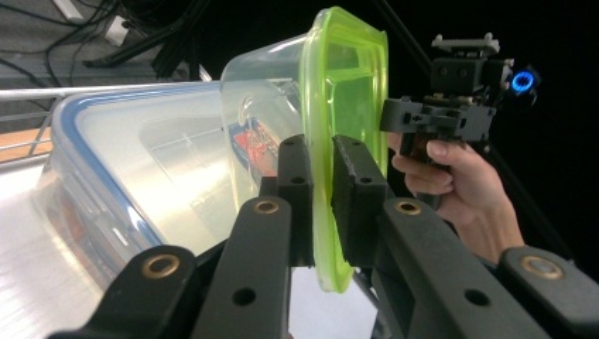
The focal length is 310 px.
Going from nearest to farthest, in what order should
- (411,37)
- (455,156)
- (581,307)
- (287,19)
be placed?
(581,307) < (455,156) < (411,37) < (287,19)

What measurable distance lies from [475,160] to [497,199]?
0.163ft

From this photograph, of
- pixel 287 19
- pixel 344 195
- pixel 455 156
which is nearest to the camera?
pixel 344 195

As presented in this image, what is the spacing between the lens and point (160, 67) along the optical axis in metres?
1.629

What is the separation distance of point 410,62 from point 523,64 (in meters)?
0.379

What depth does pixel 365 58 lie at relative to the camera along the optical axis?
195mm

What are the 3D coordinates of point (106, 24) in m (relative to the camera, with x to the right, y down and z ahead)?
(-1.025, -0.771, 1.615)

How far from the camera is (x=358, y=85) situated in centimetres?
19.9

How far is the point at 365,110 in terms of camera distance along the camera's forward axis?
0.210 metres

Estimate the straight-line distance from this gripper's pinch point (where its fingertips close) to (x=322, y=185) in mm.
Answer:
4

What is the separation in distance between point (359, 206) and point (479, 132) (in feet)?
0.757

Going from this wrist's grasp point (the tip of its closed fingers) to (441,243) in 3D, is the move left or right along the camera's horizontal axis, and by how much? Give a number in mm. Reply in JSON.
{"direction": "right", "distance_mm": 20}

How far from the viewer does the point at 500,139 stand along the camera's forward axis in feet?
3.737

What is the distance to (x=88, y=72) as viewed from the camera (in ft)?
4.592

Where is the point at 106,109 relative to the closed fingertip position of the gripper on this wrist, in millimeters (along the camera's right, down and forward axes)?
(-85, -25, 7)

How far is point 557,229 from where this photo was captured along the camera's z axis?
3.798 feet

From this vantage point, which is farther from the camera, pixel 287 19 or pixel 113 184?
pixel 287 19

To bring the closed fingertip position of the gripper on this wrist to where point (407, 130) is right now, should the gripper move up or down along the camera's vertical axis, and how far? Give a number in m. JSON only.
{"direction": "up", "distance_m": 0.032}

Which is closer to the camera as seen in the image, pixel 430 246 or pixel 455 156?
pixel 430 246

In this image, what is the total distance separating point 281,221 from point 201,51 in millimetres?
1773

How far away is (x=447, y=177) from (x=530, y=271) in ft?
0.793

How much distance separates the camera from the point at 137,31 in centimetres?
171.6

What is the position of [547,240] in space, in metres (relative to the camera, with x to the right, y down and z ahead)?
(0.955, 0.274, 1.172)

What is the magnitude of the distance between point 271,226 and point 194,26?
1625mm

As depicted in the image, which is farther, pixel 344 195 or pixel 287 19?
pixel 287 19

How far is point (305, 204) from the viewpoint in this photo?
8.3cm

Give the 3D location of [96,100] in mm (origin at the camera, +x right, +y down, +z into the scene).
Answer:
(-77, -26, 115)
